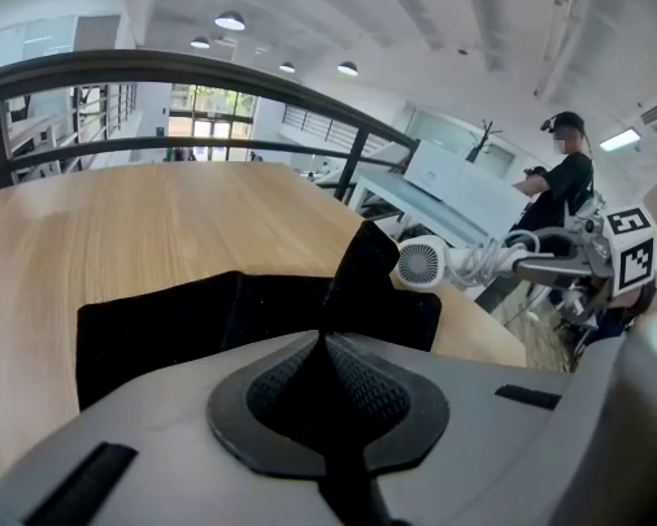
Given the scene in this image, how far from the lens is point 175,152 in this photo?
4.33 meters

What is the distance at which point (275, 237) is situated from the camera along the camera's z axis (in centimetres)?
28.8

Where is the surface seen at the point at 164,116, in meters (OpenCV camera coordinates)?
(-4.539, -3.915, 3.427)

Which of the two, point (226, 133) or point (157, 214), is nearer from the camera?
point (157, 214)

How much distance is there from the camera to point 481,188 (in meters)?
0.76

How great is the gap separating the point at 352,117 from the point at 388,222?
1.26 m

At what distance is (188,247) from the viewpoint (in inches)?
8.38

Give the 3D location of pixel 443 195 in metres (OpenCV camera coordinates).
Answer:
(0.604, -0.336, 0.907)

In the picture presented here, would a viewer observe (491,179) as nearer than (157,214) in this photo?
No

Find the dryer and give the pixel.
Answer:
[421, 264]

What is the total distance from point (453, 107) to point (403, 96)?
1276 mm

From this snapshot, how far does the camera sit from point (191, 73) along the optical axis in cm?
28.5

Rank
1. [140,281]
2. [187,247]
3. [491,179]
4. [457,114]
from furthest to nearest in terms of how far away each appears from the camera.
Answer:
[457,114] → [491,179] → [187,247] → [140,281]

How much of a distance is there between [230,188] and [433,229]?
74.6cm

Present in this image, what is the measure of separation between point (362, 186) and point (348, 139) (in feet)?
16.68

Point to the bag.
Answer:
(182,321)

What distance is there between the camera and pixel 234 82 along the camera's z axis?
1.223ft

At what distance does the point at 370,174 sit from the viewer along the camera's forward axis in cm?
96.0

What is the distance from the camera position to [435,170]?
2.953ft
